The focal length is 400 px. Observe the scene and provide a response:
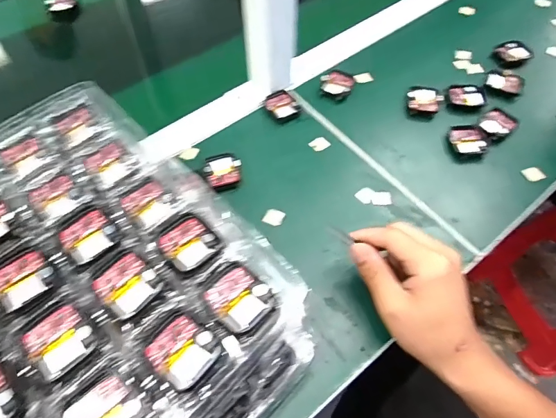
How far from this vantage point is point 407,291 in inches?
12.62

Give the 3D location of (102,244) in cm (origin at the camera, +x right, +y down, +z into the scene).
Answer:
(-12.4, 2.5, 28.4)

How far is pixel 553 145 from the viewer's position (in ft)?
1.561

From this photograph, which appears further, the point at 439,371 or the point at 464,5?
the point at 464,5

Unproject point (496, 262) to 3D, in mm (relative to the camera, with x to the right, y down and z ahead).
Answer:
(555, 135, 1022)

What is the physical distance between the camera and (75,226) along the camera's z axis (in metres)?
0.289

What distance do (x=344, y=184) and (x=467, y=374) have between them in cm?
21.3

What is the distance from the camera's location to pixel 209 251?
0.917 feet

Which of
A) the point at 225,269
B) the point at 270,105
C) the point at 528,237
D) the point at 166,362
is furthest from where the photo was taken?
the point at 528,237

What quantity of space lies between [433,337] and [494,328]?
3.107 ft

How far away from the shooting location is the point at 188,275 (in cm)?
26.8

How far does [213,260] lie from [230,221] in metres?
0.032

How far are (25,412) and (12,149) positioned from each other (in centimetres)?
21.7

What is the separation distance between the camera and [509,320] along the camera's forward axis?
42.79 inches

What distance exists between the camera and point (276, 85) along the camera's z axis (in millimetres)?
492

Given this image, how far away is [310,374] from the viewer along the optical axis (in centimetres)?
34.2

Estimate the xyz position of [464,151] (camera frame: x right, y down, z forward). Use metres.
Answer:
(0.211, -0.065, 0.455)

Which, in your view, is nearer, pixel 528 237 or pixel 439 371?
pixel 439 371

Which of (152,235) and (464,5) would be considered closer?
(152,235)

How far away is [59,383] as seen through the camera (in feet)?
0.768

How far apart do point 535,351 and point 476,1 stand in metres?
0.874

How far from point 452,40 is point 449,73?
0.264 ft

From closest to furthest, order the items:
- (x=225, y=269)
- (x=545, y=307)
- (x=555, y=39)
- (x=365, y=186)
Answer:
(x=225, y=269) → (x=365, y=186) → (x=555, y=39) → (x=545, y=307)
